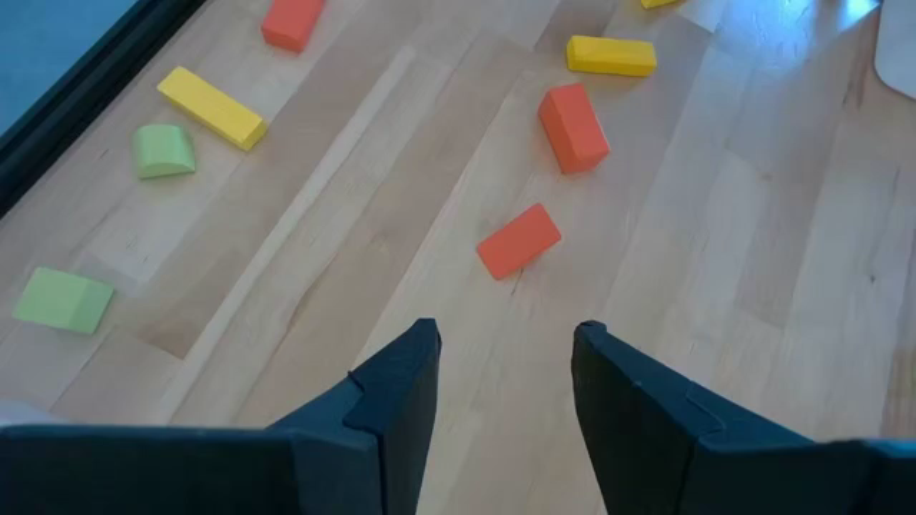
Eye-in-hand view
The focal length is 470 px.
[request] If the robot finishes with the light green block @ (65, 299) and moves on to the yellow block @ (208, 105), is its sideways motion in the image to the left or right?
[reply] Right.
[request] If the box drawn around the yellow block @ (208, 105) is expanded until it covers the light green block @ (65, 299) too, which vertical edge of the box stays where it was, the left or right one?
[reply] Right.
